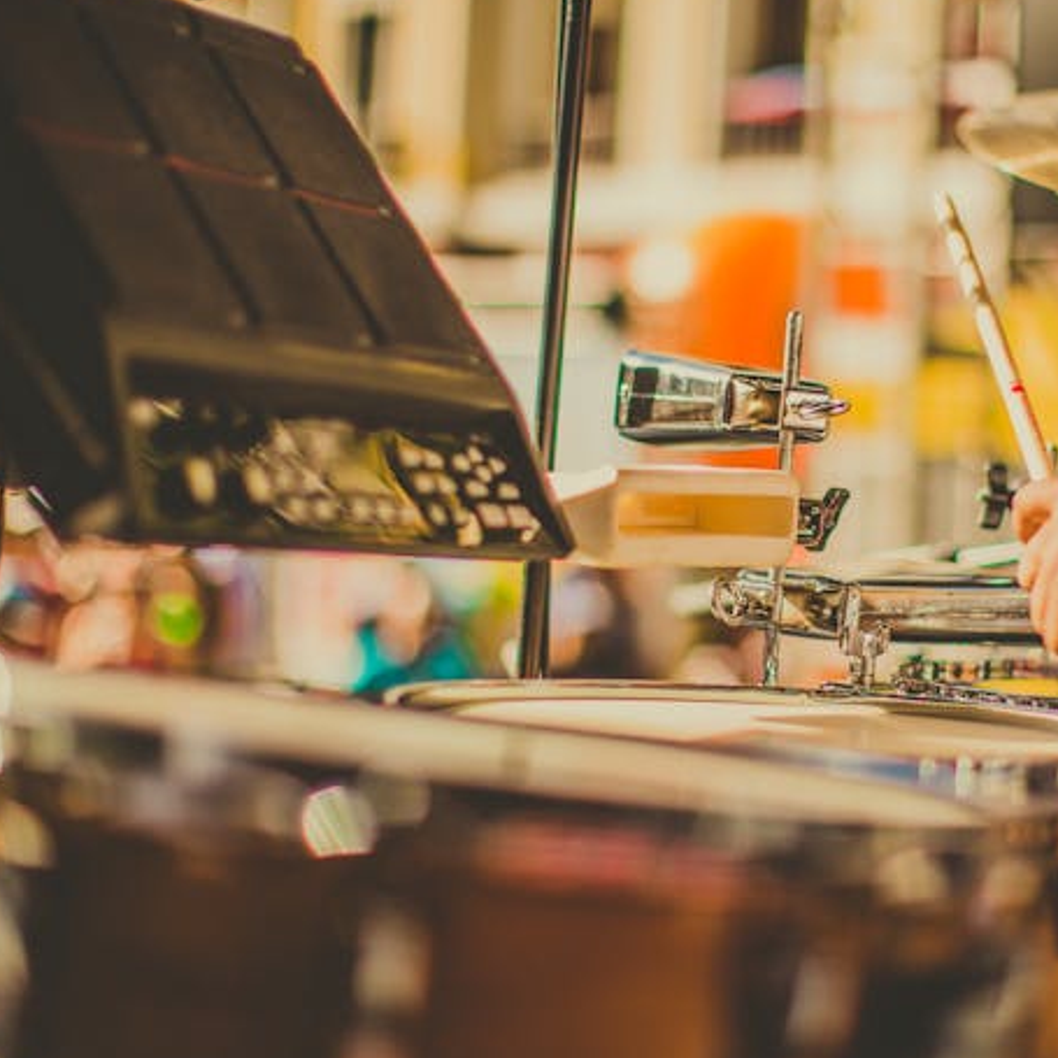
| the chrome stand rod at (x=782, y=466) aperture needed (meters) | 0.01 |
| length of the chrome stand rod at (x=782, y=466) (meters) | 0.24 |
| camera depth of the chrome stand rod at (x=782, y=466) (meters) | 1.68 |
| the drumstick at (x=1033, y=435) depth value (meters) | 1.51 |
